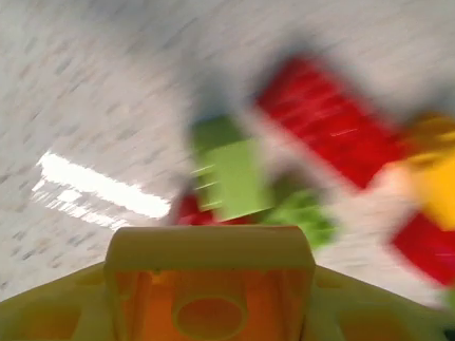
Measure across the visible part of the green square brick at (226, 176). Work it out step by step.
Physical span: about 4.4 cm
Edges: (210, 119), (238, 216)
Apparent span = sqrt((238 - 210)^2 + (216 - 119)^2) = 101 px
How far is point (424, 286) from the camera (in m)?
0.24
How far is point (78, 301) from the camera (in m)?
0.07
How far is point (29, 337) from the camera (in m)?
0.07
